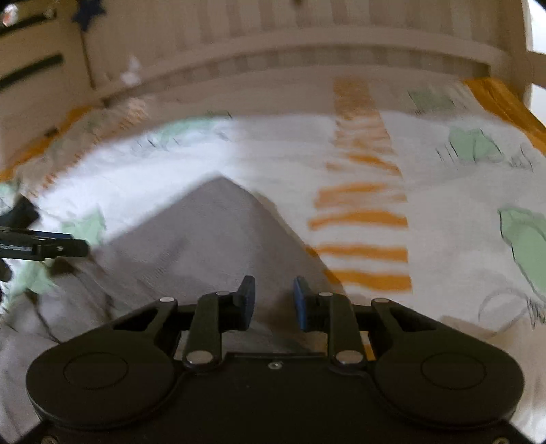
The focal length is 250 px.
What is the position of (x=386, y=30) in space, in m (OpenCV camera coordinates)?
(0.320, -0.567, 0.530)

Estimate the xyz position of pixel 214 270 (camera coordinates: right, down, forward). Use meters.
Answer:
(-0.048, 0.035, 0.191)

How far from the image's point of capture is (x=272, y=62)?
0.720m

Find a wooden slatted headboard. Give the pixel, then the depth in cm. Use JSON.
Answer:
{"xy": [307, 44], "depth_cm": 63.7}

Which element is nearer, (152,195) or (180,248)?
(180,248)

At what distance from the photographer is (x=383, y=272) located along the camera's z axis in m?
0.182

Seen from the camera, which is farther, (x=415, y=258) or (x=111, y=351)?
(x=415, y=258)

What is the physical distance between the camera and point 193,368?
0.052 meters

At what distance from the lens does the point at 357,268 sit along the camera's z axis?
19.0cm

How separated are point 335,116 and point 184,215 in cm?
36.2

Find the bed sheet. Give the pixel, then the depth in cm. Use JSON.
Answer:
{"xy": [454, 205], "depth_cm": 21.6}

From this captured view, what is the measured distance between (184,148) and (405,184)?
0.370 metres

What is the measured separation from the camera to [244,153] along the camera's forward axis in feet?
1.197

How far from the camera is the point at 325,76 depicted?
25.68 inches

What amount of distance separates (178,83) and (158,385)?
105.5 centimetres

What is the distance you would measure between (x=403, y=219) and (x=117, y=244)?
28.4cm

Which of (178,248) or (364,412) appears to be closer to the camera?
(364,412)

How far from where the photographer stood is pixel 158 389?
4.2cm

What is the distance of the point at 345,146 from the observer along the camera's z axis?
35.0 cm
